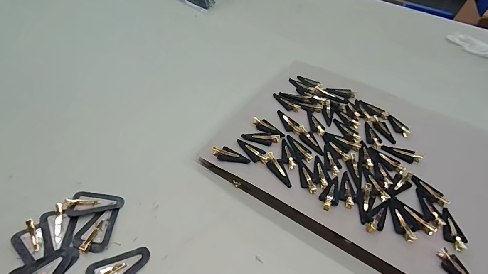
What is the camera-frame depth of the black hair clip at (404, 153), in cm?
44.7
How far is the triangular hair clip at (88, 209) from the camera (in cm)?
36.5
